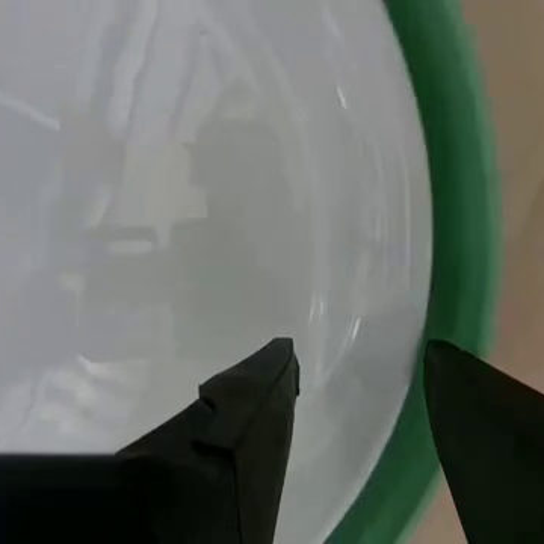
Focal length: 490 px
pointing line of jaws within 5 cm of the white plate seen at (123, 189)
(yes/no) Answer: No.
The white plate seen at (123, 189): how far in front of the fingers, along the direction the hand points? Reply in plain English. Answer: Depth-wise, along the approach, the white plate seen at (123, 189) lies in front of the fingers by 3.3 cm.
